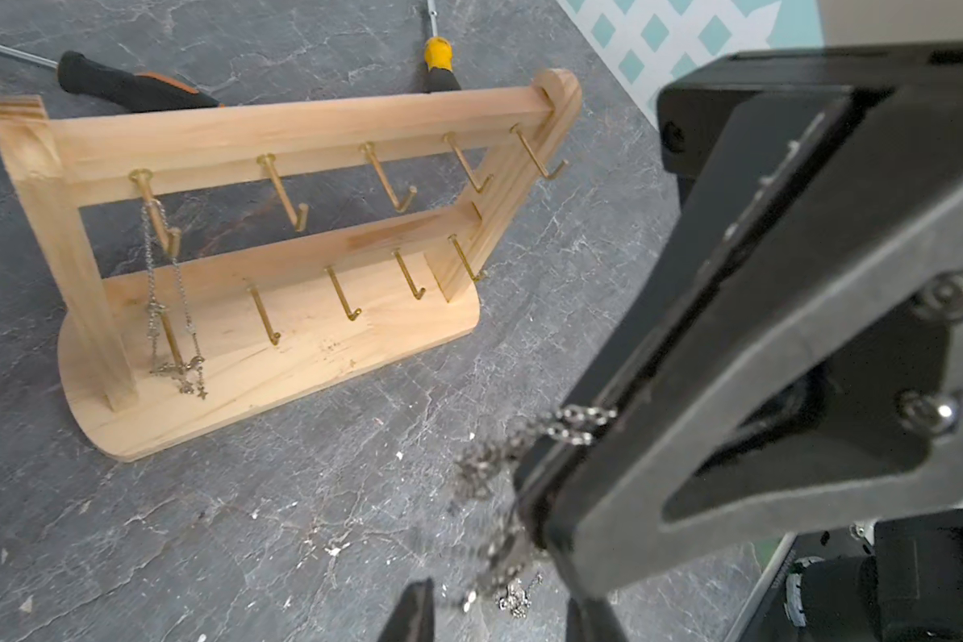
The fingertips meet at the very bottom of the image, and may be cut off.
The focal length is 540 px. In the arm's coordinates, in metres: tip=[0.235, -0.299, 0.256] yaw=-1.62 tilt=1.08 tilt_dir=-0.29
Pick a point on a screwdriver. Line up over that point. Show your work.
Screwdriver: pixel (145, 93)
Where the gripper would land: (499, 618)
Gap right in the image ~ -0.162 m
Gap up in the image ~ 0.291 m
Image right, in the arm's axes = (cos(yaw), sin(yaw)) = (cos(-1.62), sin(-1.62)) = (-0.049, -0.999)
Image up, in the arm's axes = (-sin(yaw), cos(yaw)) = (0.999, -0.049)
Move = gap right * image right + gap up * image up = -0.162 * (-0.049, -0.999) + 0.291 * (0.999, -0.049) = (0.299, 0.148) m
New position = tip + move = (0.235, -0.299) + (0.299, 0.148) = (0.534, -0.151) m
Distance to move = sqrt(0.299**2 + 0.148**2) = 0.334 m
Lined up already (within 0.02 m)? 0.334 >= 0.02, so no
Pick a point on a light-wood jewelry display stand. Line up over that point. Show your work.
Light-wood jewelry display stand: pixel (311, 331)
Where the gripper would land: (499, 618)
Gap right in the image ~ -0.032 m
Gap up in the image ~ 0.167 m
Image right, in the arm's axes = (cos(yaw), sin(yaw)) = (cos(-1.62), sin(-1.62)) = (-0.049, -0.999)
Image up, in the arm's axes = (-sin(yaw), cos(yaw)) = (0.999, -0.049)
Move = gap right * image right + gap up * image up = -0.032 * (-0.049, -0.999) + 0.167 * (0.999, -0.049) = (0.168, 0.024) m
New position = tip + move = (0.235, -0.299) + (0.168, 0.024) = (0.403, -0.275) m
Distance to move = sqrt(0.168**2 + 0.024**2) = 0.170 m
Lined up already (within 0.02 m)? 0.170 >= 0.02, so no
